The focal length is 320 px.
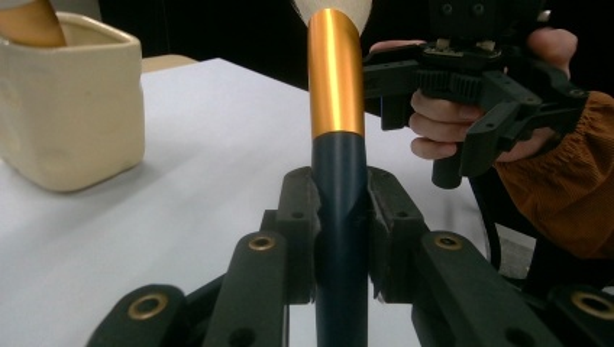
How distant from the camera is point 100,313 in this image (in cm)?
17.1

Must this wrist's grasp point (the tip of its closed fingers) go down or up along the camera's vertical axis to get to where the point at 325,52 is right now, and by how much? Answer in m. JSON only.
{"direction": "up", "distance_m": 0.043}

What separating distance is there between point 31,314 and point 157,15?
1352 millimetres

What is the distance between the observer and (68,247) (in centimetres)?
19.9

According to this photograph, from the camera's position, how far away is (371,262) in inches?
3.09

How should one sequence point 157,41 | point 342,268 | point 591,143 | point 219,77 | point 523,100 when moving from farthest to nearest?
point 157,41 → point 219,77 → point 591,143 → point 523,100 → point 342,268

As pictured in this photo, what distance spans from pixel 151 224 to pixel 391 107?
0.195 metres

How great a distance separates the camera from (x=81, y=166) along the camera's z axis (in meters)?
0.227

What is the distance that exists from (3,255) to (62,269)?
3.5 centimetres

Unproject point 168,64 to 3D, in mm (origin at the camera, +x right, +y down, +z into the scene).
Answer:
(-255, -202, 575)

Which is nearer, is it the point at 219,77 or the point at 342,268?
the point at 342,268

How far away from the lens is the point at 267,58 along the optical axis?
1041mm

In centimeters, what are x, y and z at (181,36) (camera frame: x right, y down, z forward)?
(-50.6, -55.3, 125.7)

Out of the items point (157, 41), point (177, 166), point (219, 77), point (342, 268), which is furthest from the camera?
point (157, 41)

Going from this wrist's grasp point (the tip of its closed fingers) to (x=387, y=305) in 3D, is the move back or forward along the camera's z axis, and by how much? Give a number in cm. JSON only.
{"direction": "forward", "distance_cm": 10.7}

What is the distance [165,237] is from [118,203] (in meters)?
0.053

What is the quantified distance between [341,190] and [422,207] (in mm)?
285

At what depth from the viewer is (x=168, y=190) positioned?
10.50 inches

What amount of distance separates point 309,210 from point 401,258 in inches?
0.89

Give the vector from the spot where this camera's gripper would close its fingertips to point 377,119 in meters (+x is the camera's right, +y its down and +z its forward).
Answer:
(0.107, -0.099, 0.412)

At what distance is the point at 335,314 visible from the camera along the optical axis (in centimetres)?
7.8

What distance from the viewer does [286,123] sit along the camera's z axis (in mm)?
432

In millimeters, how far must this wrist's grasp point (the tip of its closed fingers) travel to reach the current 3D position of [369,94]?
120

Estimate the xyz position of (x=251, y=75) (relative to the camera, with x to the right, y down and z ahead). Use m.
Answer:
(-0.102, -0.177, 0.567)

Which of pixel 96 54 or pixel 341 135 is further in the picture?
pixel 96 54

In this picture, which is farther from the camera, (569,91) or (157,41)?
(157,41)

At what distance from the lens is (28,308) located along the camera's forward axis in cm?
16.5
